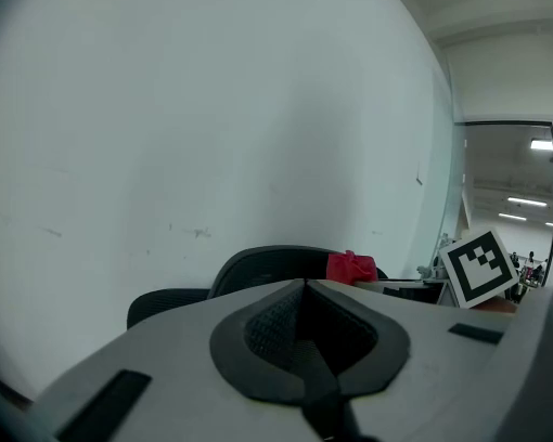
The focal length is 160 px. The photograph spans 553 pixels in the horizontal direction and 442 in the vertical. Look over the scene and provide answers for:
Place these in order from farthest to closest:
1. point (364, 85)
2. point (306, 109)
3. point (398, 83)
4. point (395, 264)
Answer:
point (395, 264), point (398, 83), point (364, 85), point (306, 109)

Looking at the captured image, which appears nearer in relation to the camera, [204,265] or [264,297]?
[264,297]

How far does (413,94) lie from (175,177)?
91.0 centimetres

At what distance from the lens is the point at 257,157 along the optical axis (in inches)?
10.96

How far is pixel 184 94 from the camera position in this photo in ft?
0.673

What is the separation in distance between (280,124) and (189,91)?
16.9 cm

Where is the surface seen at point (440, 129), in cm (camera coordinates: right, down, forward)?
(98.5, -54.0, 59.2)

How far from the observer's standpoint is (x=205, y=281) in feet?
0.957

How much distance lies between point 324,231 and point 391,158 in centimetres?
35.7

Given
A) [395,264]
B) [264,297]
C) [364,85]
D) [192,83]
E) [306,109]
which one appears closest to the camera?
[264,297]

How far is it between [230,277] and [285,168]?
8.55 inches

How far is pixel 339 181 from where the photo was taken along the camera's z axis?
1.193ft

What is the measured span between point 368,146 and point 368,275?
358 millimetres

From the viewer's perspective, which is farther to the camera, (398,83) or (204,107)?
(398,83)

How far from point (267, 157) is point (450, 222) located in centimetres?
126.9

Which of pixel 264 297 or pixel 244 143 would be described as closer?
pixel 264 297

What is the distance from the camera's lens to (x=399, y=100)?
1.304 feet

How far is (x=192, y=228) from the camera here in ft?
0.870

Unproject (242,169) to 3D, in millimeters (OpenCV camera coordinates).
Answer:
(-60, -88, 274)

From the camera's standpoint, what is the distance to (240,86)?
23.1 cm

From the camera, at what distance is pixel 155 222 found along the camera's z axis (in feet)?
0.790

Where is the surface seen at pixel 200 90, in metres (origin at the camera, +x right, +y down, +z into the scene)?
(-0.134, -0.207, 0.211)

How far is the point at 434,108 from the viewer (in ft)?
1.734
